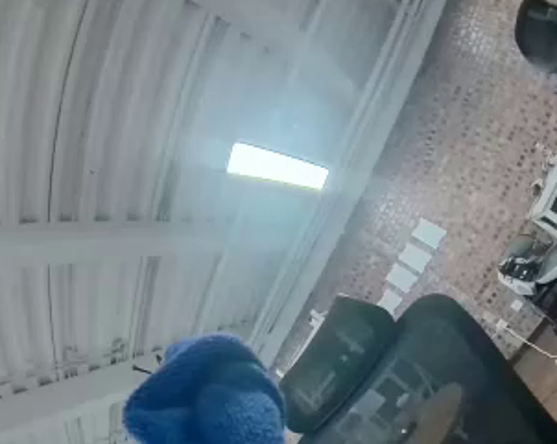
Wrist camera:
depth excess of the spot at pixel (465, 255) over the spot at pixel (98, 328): 0.48 metres
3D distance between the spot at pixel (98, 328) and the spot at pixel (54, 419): 0.91 metres
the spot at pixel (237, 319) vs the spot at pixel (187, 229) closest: The spot at pixel (187, 229)
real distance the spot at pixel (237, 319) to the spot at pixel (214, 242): 1.66 metres
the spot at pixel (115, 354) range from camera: 2.22 metres
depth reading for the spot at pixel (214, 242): 2.33 metres
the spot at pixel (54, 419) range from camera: 1.47 metres
